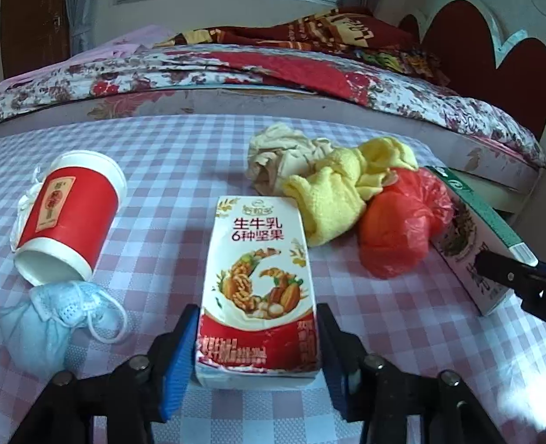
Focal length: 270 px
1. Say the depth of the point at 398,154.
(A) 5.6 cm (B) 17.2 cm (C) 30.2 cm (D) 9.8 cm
B
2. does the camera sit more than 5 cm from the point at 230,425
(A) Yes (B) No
A
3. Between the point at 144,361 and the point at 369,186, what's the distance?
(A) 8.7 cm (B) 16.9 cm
B
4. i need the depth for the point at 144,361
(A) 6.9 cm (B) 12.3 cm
A
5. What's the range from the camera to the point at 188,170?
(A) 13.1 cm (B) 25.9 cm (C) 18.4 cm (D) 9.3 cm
B
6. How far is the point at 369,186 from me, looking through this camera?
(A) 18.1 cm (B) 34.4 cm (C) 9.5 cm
A
